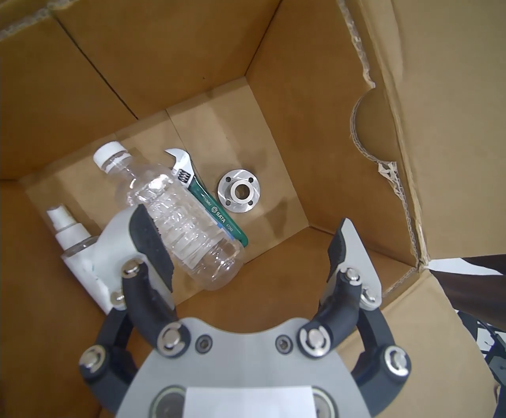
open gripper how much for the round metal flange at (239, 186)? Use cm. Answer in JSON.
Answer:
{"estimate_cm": 5.6}
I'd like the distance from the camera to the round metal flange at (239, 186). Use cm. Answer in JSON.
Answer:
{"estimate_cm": 25.2}
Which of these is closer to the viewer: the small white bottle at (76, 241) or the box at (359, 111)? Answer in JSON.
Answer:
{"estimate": "box"}
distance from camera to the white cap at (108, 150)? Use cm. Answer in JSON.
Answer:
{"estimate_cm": 17.8}
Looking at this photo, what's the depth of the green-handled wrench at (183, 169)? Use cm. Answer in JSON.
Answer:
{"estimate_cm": 22.7}
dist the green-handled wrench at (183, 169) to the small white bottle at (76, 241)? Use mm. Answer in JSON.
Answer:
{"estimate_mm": 134}
